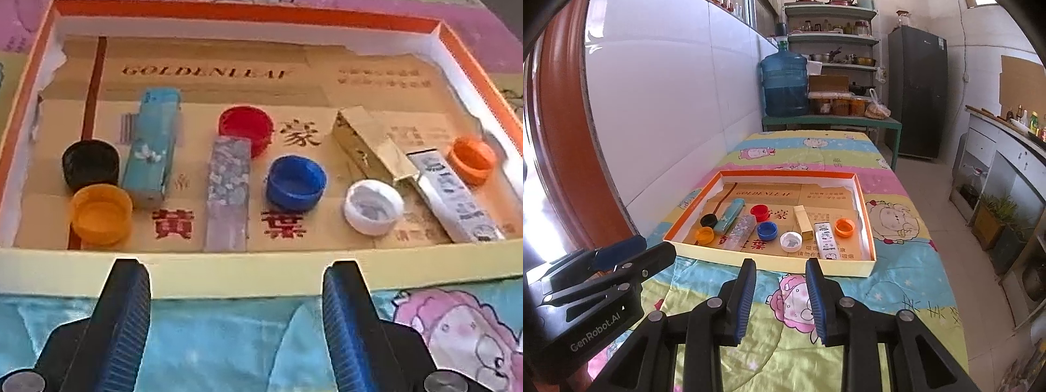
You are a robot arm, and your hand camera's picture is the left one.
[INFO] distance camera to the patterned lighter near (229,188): 27.4 cm
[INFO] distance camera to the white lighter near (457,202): 29.7 cm
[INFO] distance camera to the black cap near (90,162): 28.9 cm
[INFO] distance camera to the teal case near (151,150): 29.8 cm
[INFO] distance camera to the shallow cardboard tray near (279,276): 24.0 cm
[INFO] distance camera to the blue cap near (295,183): 30.7 cm
